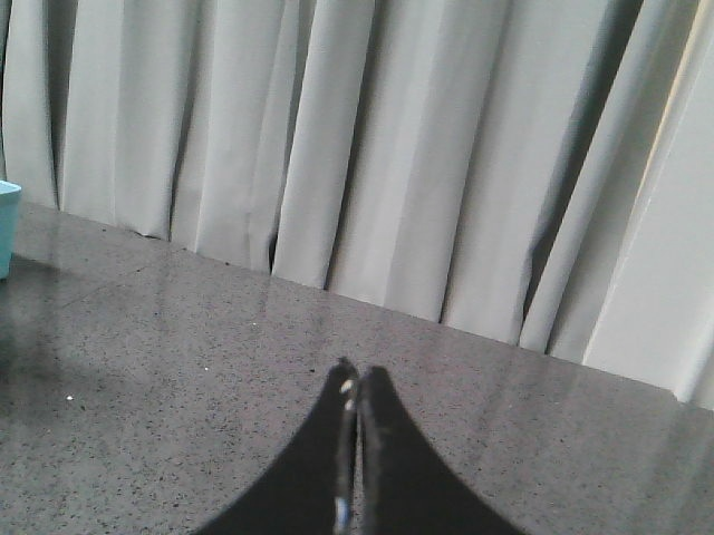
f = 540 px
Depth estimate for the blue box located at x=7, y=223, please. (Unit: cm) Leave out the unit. 57.3
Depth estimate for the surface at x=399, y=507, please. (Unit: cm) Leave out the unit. 6.6
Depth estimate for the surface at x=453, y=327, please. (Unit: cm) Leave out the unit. 74.8
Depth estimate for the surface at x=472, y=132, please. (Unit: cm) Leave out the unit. 66.9
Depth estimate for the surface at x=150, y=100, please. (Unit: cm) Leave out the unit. 74.4
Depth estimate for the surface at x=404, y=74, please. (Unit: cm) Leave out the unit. 66.5
